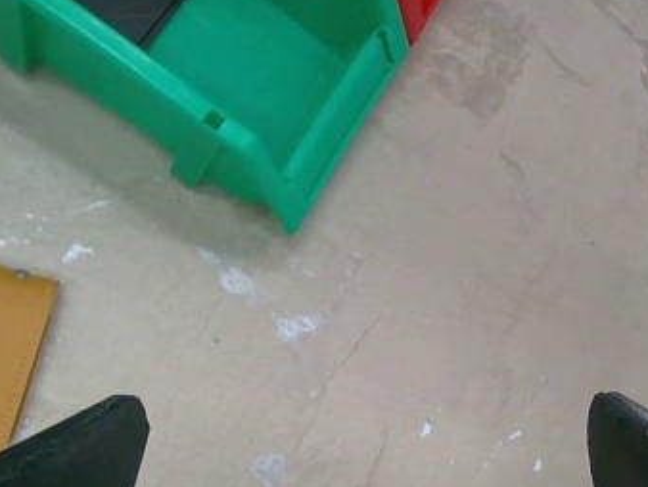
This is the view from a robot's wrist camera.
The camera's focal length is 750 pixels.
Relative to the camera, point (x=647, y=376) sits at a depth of 432 mm.
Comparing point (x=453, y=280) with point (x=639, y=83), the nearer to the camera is point (x=453, y=280).
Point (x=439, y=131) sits 422 mm from the camera.
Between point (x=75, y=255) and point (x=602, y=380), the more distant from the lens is point (x=602, y=380).
